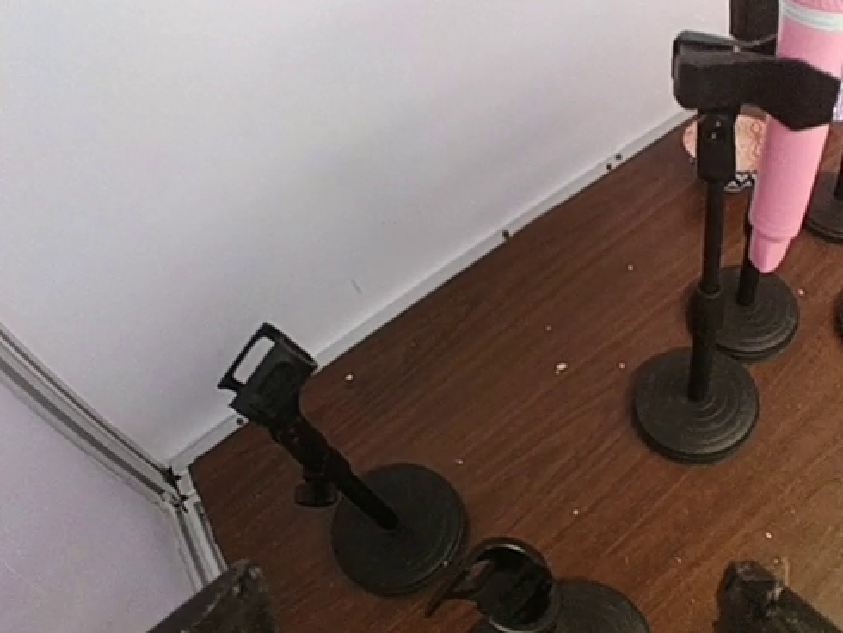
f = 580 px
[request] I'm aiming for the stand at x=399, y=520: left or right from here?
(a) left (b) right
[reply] a
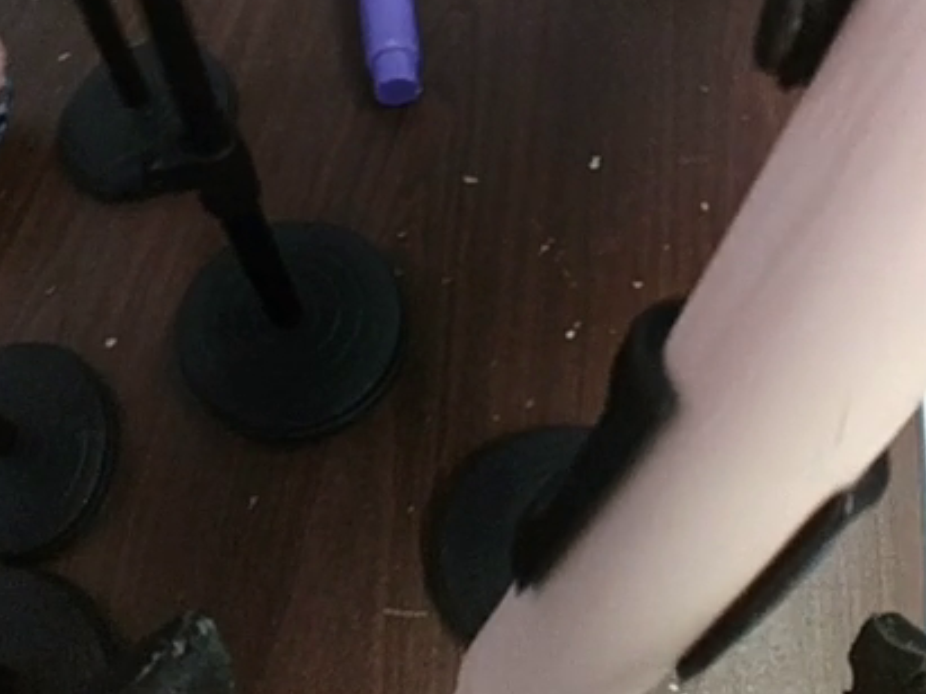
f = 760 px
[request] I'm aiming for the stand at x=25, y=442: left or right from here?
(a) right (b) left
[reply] b
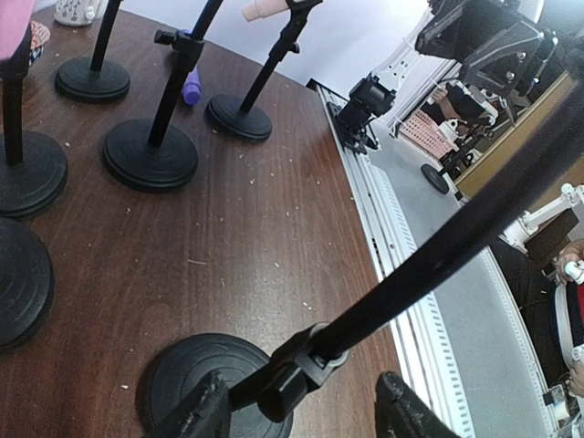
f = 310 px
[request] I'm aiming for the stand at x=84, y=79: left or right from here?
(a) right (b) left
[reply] b
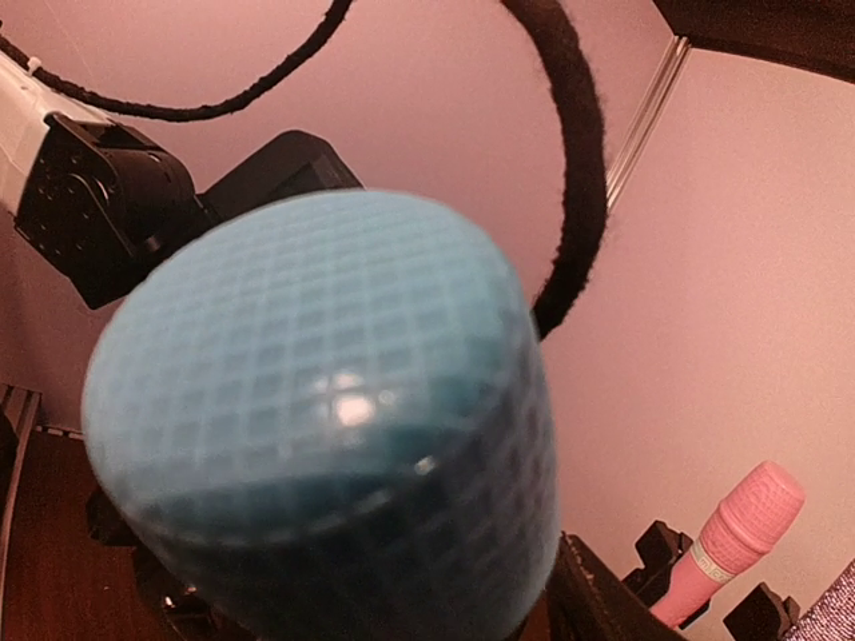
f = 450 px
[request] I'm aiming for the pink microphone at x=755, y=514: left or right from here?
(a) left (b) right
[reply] b
